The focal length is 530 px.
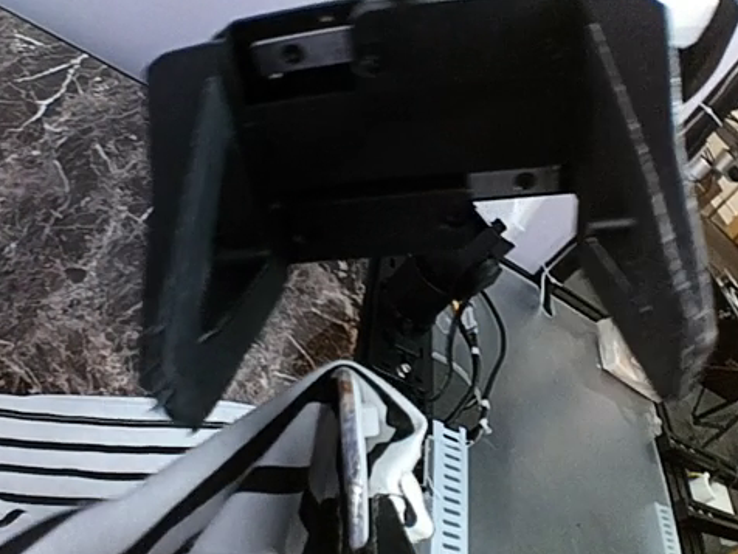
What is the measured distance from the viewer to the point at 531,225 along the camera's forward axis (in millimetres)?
733

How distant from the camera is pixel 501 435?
1.703 ft

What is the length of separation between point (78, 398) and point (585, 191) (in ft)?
1.04

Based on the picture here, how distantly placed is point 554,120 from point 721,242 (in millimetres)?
5221

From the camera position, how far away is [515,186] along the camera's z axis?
5.36 inches

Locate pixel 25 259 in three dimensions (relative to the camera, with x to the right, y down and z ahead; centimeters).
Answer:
(-25.4, -0.9, 33.8)

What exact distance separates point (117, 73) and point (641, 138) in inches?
24.09

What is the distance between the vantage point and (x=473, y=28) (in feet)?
0.34

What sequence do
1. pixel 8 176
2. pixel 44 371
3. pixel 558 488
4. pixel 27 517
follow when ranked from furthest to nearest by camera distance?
pixel 558 488 > pixel 8 176 > pixel 44 371 > pixel 27 517

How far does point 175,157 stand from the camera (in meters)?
0.09

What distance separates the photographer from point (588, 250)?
0.370 feet

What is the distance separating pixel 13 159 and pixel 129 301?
0.574 feet

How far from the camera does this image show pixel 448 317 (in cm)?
58.7

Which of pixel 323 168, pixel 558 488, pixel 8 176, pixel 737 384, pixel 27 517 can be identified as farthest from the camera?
pixel 737 384

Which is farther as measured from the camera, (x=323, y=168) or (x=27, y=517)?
(x=27, y=517)

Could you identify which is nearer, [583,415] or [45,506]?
[45,506]

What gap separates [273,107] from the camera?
0.12 metres

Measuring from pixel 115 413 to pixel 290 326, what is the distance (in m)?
0.18

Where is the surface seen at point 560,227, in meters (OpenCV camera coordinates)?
(0.275, -0.068, 0.729)

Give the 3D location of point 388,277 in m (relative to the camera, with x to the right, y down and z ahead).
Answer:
(0.020, 0.000, 0.541)

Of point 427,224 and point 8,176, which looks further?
point 8,176

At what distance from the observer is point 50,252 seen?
35.6 centimetres

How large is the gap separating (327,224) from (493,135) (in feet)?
0.16
